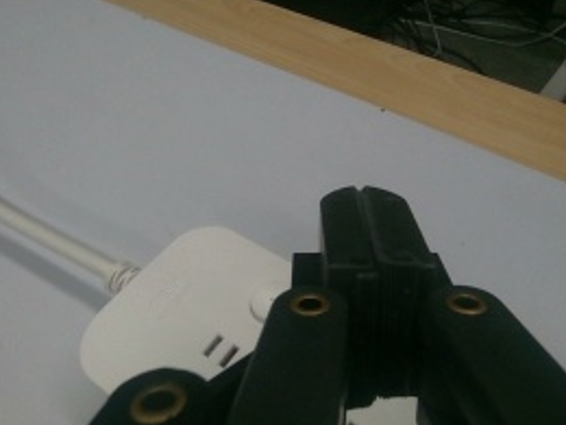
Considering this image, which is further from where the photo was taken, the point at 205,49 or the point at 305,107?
the point at 205,49

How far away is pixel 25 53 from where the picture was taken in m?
0.321

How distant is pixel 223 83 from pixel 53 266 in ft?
0.480

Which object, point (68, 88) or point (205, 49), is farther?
point (205, 49)

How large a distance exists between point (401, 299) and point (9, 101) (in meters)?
0.290

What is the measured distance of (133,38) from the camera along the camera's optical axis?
0.331m

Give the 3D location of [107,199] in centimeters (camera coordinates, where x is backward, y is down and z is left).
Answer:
(-23.2, -0.6, 8.4)

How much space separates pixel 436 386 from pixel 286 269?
3.92 inches

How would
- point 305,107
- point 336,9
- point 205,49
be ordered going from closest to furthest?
1. point 305,107
2. point 205,49
3. point 336,9

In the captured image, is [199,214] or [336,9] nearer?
[199,214]

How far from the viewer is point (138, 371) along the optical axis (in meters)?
0.145

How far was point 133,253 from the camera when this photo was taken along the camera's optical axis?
0.211 metres

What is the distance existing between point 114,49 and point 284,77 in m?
0.121

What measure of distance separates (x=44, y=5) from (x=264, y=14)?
0.169 m

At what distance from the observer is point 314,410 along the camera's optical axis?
2.05 inches

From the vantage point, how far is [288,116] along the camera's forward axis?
10.60 inches

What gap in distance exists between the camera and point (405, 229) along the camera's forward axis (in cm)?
8.1

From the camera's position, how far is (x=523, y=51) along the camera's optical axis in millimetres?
1524

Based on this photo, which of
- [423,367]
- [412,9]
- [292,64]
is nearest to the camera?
[423,367]

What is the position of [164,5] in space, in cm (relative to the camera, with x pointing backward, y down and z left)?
(-40.4, -17.8, 10.1)

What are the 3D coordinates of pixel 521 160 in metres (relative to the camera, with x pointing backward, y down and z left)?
(-0.268, -0.031, -0.140)

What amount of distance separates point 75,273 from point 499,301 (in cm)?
18.1

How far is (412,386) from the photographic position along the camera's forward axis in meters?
0.078
